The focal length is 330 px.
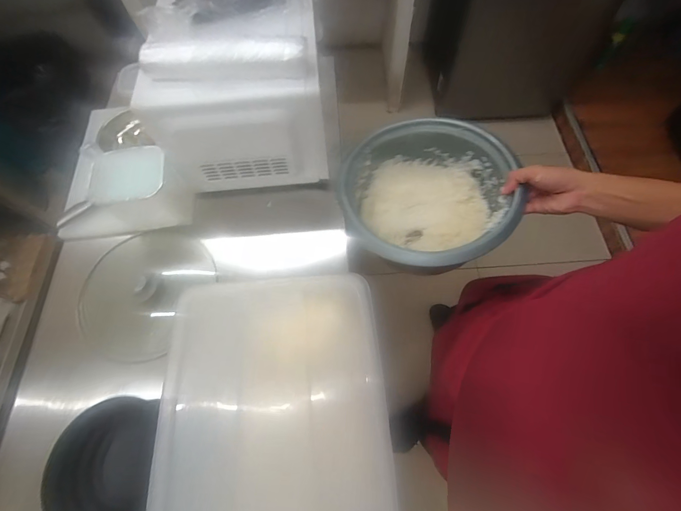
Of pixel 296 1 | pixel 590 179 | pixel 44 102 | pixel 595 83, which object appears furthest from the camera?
pixel 595 83

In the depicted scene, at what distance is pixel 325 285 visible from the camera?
1.585 ft

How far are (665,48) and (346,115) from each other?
151.3 centimetres

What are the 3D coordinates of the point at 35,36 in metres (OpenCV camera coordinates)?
(-1.302, -0.937, 1.417)

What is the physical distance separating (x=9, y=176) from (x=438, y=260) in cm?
178.3

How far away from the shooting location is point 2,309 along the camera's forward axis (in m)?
1.23

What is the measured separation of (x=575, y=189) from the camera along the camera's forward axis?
454 mm

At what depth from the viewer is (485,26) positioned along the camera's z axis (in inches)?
62.11

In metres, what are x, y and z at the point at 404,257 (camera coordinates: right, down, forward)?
(0.094, 0.003, 0.487)

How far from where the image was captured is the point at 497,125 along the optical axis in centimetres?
165.1

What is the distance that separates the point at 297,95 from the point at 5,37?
1.66 metres

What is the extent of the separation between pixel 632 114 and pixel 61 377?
2828 millimetres

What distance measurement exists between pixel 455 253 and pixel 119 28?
2034 mm

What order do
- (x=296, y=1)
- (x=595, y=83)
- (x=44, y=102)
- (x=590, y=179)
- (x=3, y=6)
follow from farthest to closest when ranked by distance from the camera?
(x=595, y=83) → (x=44, y=102) → (x=3, y=6) → (x=296, y=1) → (x=590, y=179)

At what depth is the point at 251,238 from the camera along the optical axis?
65.9 centimetres

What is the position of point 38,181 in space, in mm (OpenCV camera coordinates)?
(-1323, -324, 1453)

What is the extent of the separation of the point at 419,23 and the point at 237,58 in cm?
148.6

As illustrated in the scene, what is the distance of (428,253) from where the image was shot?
483mm

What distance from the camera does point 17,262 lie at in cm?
130.4

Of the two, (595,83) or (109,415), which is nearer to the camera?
(109,415)

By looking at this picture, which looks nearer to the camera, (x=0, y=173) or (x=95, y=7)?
(x=0, y=173)

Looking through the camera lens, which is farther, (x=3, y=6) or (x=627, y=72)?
(x=627, y=72)

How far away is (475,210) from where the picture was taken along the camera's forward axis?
0.62 m
